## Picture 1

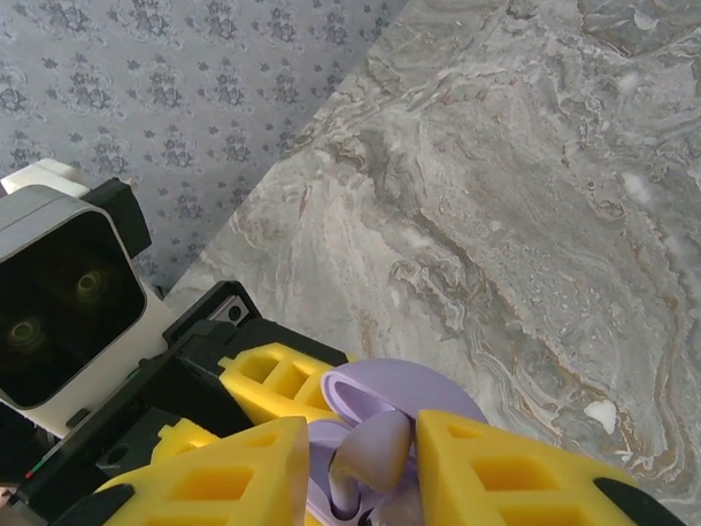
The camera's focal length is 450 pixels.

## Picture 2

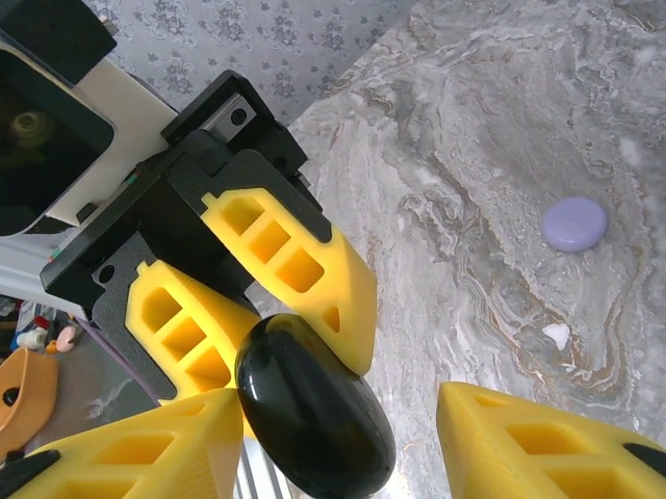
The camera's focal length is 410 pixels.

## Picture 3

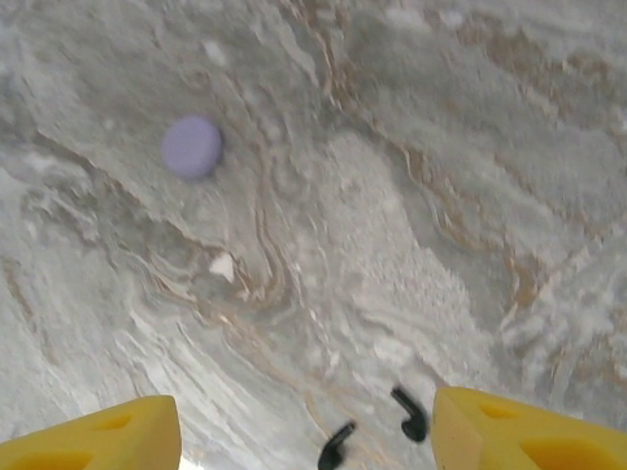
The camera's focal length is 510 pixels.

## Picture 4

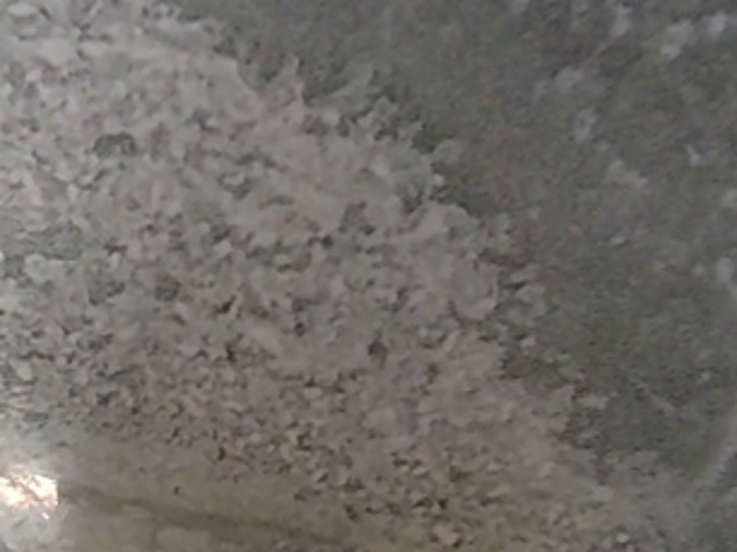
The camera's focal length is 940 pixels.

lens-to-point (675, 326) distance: 76 mm
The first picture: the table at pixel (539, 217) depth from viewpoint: 389 mm
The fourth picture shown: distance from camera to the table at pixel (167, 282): 77 mm
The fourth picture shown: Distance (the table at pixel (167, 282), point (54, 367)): 13 mm
